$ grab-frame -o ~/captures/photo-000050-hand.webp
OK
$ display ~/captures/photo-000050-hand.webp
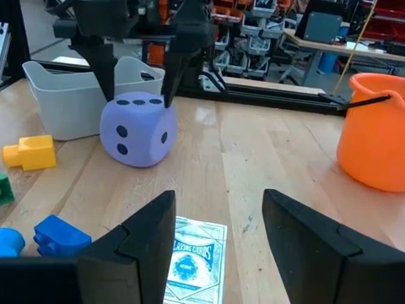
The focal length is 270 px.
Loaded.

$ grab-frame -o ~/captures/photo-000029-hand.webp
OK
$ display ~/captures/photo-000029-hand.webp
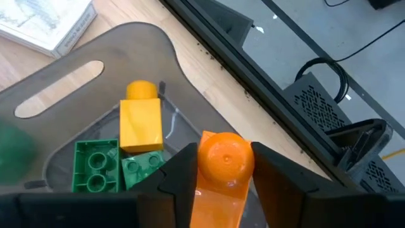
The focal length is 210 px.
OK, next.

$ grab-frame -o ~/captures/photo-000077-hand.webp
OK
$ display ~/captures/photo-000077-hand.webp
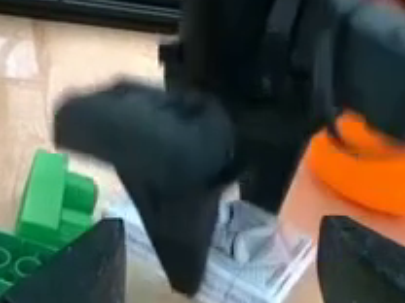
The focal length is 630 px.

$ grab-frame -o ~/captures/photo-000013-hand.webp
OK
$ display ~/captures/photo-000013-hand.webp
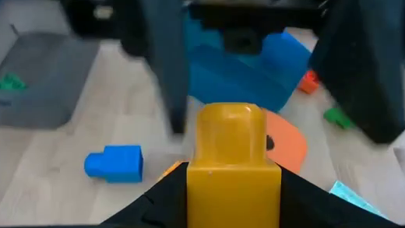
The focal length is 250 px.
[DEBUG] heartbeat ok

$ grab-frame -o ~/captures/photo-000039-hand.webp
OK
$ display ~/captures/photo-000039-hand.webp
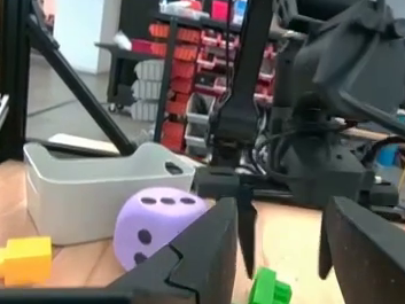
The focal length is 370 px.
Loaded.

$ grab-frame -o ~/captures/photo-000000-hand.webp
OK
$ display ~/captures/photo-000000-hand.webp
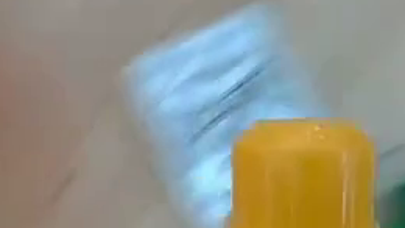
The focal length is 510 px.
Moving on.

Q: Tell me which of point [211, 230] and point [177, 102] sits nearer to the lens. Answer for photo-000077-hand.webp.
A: point [177, 102]
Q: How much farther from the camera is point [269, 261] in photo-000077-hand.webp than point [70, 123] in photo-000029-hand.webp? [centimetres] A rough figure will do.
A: 16
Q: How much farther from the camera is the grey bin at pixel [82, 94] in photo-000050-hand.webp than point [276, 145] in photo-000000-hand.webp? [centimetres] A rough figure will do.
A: 28
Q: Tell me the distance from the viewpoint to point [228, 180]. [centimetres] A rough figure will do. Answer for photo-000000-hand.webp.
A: 22
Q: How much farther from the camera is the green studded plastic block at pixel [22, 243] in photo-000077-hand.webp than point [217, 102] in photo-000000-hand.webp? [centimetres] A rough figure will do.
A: 7
